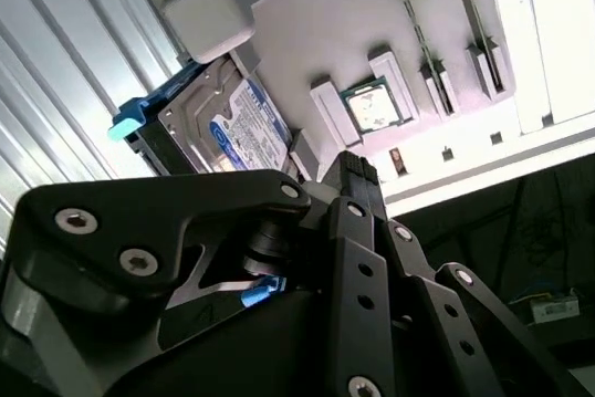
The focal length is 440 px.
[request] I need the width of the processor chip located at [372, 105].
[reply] 3.2 cm
